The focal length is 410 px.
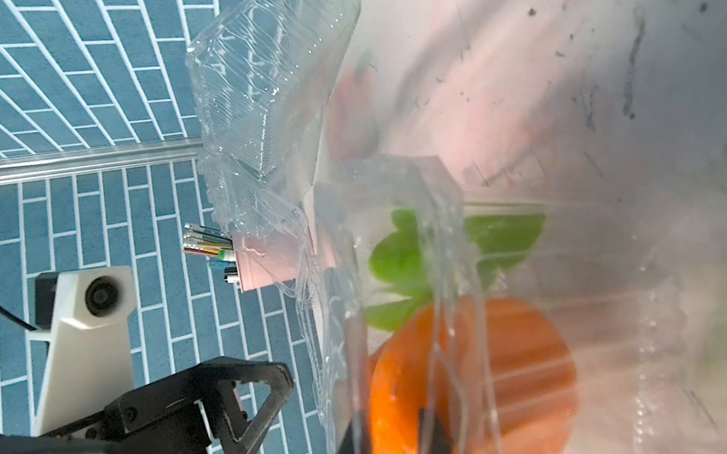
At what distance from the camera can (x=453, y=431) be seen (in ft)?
0.282

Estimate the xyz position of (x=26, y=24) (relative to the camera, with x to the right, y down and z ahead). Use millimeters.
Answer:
(-387, -220, 475)

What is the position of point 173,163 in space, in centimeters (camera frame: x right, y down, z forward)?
(-38.3, -12.4, 84.3)

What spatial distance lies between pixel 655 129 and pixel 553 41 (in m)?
0.046

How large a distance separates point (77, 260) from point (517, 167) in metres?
0.842

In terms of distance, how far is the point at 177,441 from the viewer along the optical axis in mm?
251

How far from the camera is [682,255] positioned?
108 millimetres

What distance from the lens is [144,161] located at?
0.824 meters

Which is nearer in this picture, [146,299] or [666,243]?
[666,243]

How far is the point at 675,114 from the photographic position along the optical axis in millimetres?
101

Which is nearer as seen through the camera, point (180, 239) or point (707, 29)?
point (707, 29)

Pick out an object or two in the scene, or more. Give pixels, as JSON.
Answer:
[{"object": "orange", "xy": [510, 382]}]

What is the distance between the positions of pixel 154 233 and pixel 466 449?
0.839 m

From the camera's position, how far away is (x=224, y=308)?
2.678 feet

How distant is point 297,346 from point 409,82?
68.4cm

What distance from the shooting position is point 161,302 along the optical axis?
2.597 ft

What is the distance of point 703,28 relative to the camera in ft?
0.299
